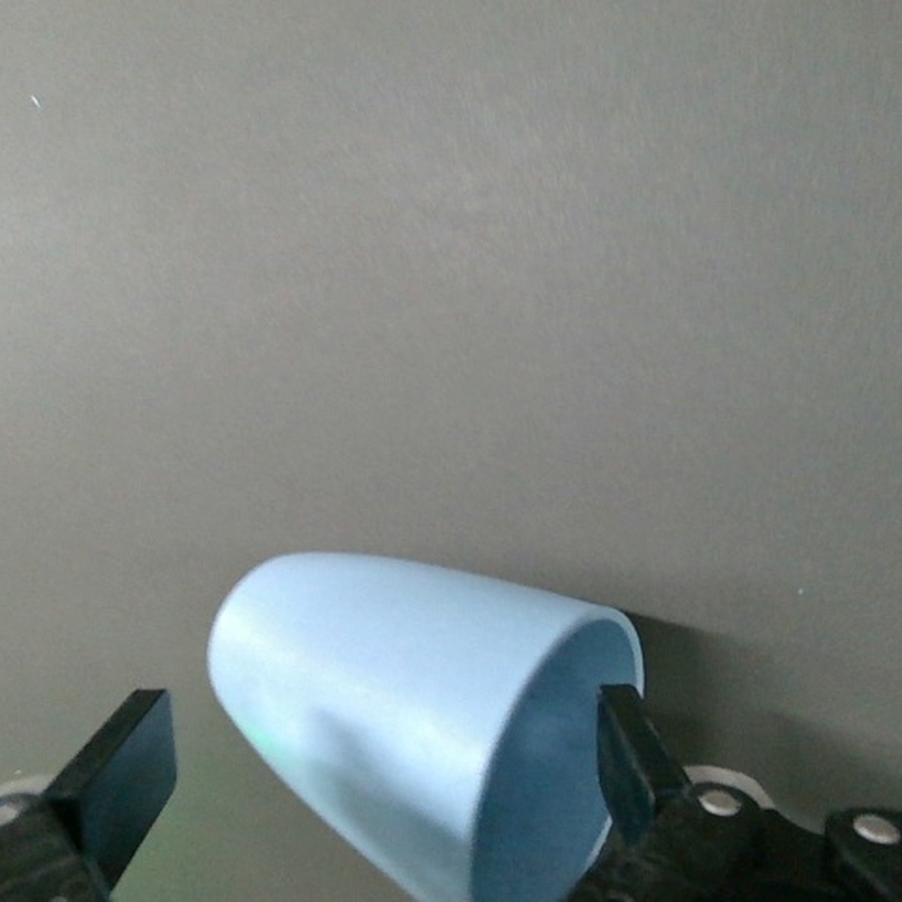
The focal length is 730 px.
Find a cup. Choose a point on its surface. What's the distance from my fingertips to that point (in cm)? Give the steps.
Where the fingertips would meet: pixel (388, 734), depth ≈ 16.4 cm
Cup: pixel (418, 696), depth ≈ 15.6 cm
Forward = object depth - fingertip depth = 15.6 - 16.4 = -0.8 cm
Right of the fingertips ≈ 0.7 cm
Down from the fingertips ≈ -1.1 cm
Distance = √(forward² + right² + down²) = √((-0.8)² + 0.7² + (-1.1)²) = 1.5 cm
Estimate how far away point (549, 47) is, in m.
0.20
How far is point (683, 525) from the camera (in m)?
0.19
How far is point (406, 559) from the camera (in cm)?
23.8
